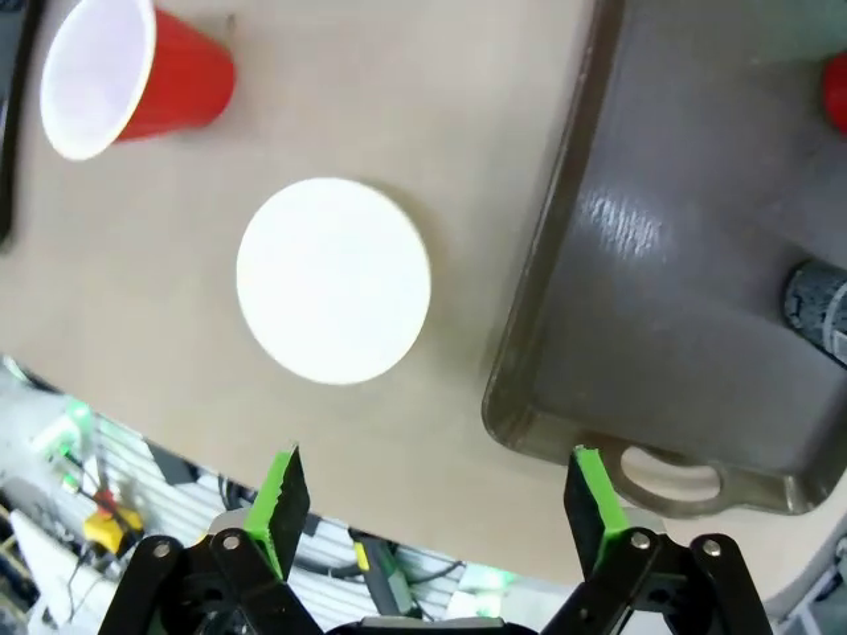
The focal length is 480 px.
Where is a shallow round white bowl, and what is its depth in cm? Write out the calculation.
Location: (334, 281)
Edge pixels: (333, 177), (333, 384)
Span in pixels = 384 - 177 = 207 px
Physical span: about 11.4 cm
Depth = focal length * physical span / span in pixels = 480 * 11.4 / 207 = 26.4 cm
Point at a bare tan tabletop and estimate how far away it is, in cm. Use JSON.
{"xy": [437, 106], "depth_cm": 26.0}
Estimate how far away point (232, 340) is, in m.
0.334
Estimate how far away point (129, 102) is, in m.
0.181
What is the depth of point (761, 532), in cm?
30.9
